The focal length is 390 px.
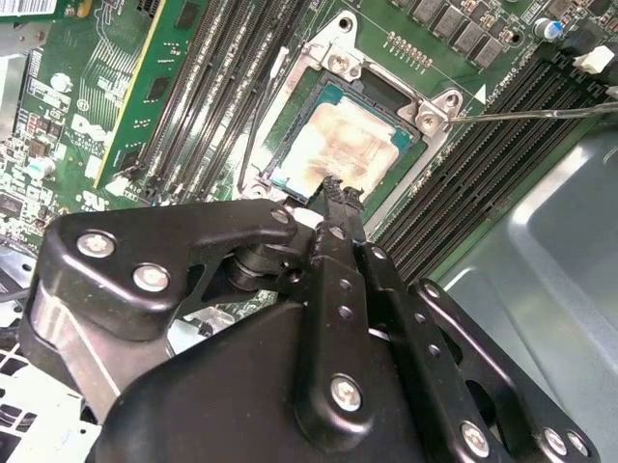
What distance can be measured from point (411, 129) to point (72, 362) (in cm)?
15.1

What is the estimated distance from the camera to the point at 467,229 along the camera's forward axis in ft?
0.65

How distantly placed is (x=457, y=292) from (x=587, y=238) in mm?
67

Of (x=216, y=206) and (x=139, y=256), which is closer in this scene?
(x=139, y=256)

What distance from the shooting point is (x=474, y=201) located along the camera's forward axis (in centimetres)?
18.8

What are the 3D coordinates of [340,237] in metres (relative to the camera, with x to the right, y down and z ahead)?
(0.011, 0.003, 0.123)

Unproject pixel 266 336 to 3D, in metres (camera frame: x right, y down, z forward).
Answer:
(-0.008, 0.020, 0.073)

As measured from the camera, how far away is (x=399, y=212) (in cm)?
19.5

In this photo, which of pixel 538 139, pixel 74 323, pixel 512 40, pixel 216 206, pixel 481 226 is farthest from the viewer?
pixel 481 226

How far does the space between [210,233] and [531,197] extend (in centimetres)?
16.6

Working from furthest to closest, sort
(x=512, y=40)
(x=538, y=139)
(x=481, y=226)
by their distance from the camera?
(x=481, y=226) > (x=538, y=139) > (x=512, y=40)

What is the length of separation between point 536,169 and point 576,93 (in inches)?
1.43

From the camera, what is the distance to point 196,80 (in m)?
0.16

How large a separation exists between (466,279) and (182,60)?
17.2 cm

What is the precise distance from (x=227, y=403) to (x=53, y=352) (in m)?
0.04

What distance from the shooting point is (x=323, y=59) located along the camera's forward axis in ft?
0.51

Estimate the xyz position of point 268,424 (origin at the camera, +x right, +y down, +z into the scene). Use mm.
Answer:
(-6, 29, 57)

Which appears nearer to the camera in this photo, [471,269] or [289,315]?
[289,315]

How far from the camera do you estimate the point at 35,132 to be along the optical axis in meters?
0.18

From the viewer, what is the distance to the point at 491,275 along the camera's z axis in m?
0.19

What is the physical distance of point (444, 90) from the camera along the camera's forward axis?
163 millimetres

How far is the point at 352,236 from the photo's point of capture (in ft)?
0.45

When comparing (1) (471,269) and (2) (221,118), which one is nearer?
(2) (221,118)
